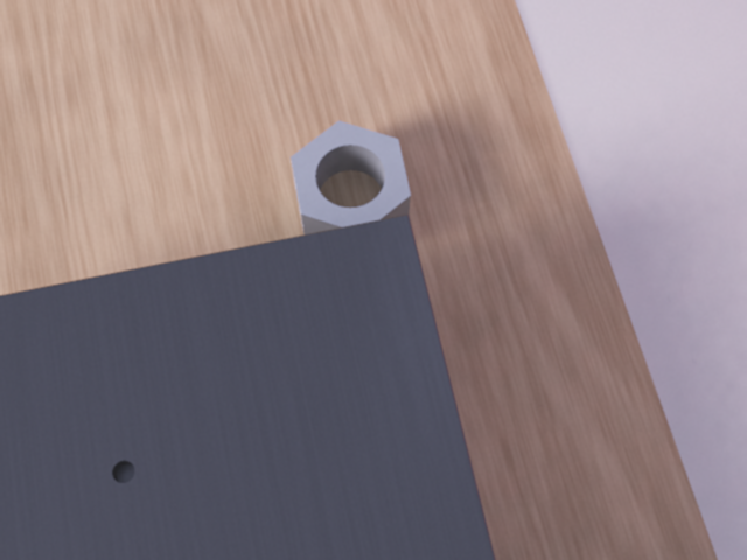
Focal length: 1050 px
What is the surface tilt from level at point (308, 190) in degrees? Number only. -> 0
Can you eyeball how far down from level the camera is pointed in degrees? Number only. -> 70
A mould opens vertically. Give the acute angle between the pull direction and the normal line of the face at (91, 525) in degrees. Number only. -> 0
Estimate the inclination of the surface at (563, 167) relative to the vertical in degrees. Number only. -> 90
